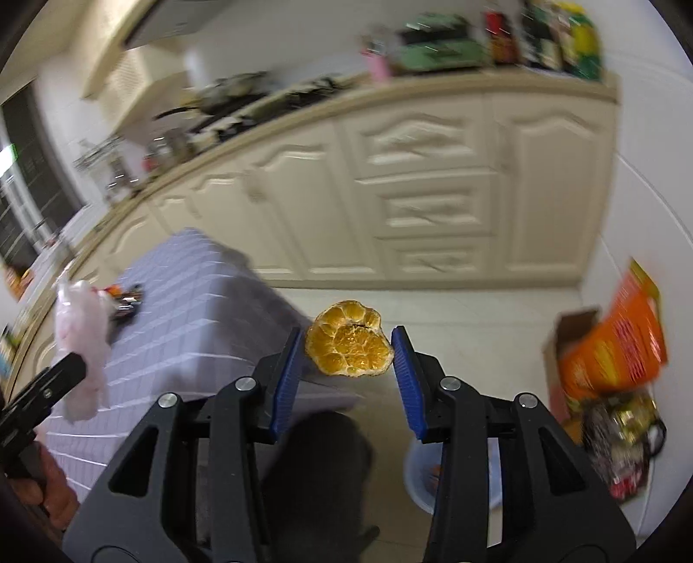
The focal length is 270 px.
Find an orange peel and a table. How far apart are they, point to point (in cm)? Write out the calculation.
Orange peel: at (349, 347), depth ≈ 11.3 cm
Table: at (182, 311), depth ≈ 26.5 cm
Offset in the image plane ≈ 19.5 cm
Depth offset = 26.5 - 11.3 = 15.2 cm
Total distance = sqrt(offset in the image plane^2 + depth offset^2) = sqrt(19.5^2 + 15.2^2) = 24.7 cm
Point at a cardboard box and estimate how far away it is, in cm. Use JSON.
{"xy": [572, 331], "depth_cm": 60.9}
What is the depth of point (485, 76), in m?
0.465
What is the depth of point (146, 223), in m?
1.162
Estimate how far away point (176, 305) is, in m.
0.280
